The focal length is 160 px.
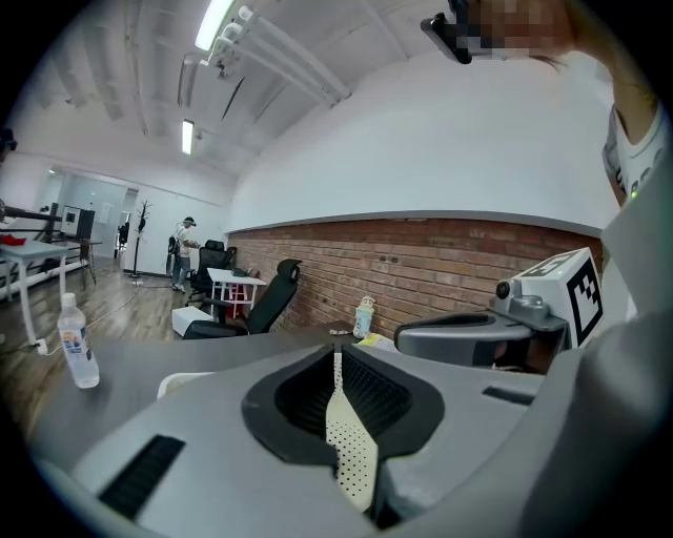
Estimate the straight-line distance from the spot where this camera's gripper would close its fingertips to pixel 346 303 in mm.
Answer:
944

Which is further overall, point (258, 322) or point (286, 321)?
point (286, 321)

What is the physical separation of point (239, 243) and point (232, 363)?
313.5cm

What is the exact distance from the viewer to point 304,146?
58.12 inches

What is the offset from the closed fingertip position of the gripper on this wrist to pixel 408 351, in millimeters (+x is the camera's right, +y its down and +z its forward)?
(49, 14, 4)

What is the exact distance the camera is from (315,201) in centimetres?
117.4

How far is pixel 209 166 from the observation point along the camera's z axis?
3.165 meters

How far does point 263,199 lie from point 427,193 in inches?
80.54

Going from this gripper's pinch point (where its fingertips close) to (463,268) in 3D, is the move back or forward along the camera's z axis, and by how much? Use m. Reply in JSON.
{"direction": "forward", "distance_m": 0.514}

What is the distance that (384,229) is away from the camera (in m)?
0.922

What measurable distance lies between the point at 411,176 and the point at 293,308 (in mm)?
1339

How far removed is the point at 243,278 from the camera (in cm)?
175.9

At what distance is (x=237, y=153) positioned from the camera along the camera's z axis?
9.136 ft

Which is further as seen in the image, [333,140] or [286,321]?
[286,321]

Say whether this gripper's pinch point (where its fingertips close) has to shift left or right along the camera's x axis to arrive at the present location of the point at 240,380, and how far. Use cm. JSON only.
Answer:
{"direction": "left", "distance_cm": 5.3}

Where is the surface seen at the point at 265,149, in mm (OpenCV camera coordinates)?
(-1402, -2309, 2527)

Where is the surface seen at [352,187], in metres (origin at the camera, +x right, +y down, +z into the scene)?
(0.098, -0.512, 0.947)

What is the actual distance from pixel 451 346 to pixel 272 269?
1.861m

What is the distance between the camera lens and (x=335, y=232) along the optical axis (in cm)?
117.8

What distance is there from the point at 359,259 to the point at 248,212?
2240 mm

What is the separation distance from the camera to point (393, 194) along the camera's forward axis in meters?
0.759

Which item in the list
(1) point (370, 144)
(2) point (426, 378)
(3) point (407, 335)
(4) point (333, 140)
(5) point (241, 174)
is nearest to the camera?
(2) point (426, 378)

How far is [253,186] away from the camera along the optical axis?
95.76 inches

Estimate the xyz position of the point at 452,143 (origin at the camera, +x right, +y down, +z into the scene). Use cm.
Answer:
(57.1, -61.8, 56.2)

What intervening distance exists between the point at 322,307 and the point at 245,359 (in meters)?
0.761

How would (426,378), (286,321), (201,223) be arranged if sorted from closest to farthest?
1. (426,378)
2. (286,321)
3. (201,223)
